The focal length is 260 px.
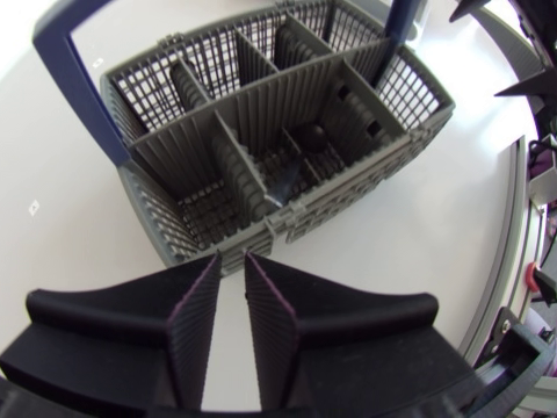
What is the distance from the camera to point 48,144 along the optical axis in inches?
9.44

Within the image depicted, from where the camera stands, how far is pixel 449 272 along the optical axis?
0.24 meters

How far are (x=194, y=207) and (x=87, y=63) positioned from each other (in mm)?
311

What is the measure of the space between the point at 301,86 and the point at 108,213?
8.62 inches

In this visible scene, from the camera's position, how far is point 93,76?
273mm

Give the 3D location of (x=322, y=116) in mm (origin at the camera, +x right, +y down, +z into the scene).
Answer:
(40, -79, 219)

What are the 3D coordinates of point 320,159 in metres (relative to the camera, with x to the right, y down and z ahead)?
(0.040, -0.045, 0.239)

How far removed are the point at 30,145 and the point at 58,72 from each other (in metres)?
0.33

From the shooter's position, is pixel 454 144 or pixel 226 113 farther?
pixel 454 144

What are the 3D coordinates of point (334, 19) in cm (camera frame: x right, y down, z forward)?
(6.2, -17.4, 19.7)

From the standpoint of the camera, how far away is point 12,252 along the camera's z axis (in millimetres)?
199

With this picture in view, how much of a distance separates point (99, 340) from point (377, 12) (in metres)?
0.50

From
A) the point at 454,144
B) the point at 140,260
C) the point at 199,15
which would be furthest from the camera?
the point at 199,15

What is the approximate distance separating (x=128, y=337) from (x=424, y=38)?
53.5cm

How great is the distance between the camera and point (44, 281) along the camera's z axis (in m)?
0.20

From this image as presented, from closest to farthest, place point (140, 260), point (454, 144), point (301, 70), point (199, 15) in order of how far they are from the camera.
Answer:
1. point (301, 70)
2. point (140, 260)
3. point (454, 144)
4. point (199, 15)

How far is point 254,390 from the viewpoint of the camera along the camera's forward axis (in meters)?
0.20

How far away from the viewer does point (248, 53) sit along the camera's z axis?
0.18 metres

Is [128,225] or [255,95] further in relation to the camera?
[128,225]

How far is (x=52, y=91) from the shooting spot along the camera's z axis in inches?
10.32

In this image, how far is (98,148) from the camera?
0.24 meters

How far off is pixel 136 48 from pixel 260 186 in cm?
32.4

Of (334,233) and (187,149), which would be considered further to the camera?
(334,233)
